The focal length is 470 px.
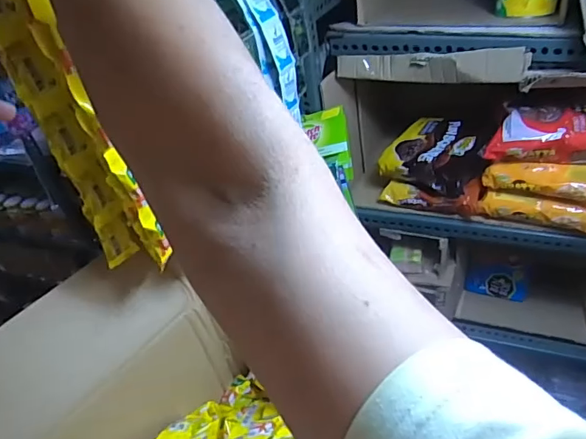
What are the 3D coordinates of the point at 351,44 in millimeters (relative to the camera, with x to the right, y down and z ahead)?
(107, -319, 841)

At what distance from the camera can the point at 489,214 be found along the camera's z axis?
0.851m

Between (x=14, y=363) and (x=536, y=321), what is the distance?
1074 millimetres

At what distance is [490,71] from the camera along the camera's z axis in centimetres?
74.9

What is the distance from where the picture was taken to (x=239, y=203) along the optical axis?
18.8cm

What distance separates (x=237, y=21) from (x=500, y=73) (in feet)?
1.446

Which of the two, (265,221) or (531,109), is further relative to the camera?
(531,109)

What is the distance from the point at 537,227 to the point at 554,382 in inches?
21.11

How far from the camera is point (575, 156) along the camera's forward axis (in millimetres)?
725

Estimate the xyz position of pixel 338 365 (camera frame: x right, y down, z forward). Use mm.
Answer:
(15, 49, 155)

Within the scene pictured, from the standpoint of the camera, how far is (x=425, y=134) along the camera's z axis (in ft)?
3.068

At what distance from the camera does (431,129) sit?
37.03 inches

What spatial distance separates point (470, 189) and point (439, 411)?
77.7cm

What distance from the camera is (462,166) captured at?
33.38 inches

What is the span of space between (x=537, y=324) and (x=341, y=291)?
1.133 metres

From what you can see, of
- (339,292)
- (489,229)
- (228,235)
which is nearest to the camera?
(339,292)

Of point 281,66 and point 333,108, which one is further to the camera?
point 333,108

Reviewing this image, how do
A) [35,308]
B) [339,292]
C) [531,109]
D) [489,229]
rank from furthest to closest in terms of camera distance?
1. [489,229]
2. [531,109]
3. [35,308]
4. [339,292]

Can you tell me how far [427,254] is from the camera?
1069 millimetres

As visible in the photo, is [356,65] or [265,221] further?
[356,65]

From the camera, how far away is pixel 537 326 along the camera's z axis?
1.102 metres

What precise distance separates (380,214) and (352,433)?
2.760ft

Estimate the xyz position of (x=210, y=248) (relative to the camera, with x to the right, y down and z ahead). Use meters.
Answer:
(-0.032, 0.011, 0.187)
